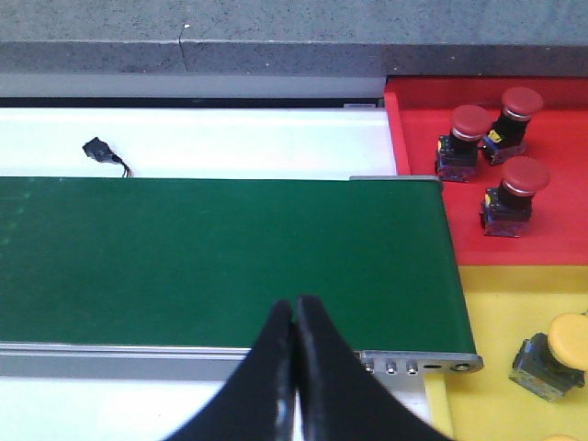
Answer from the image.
How far would the fingers have to move in a straight line to touch the yellow button @ (568, 328), in centimetres?
=> 25.7 cm.
From this vantage point, how far off is the red button @ (470, 119), in centimetres?
=> 42.0 cm.
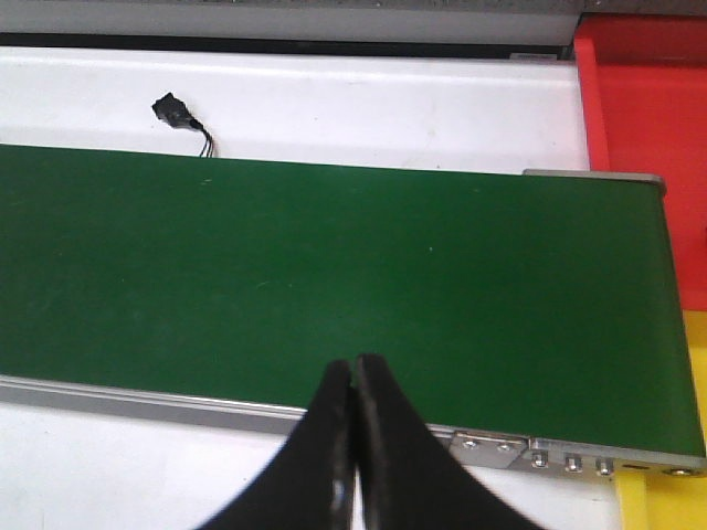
How far would the fingers have to move in a straight line to touch the red tray @ (642, 63), in centimetres?
=> 43.5 cm.
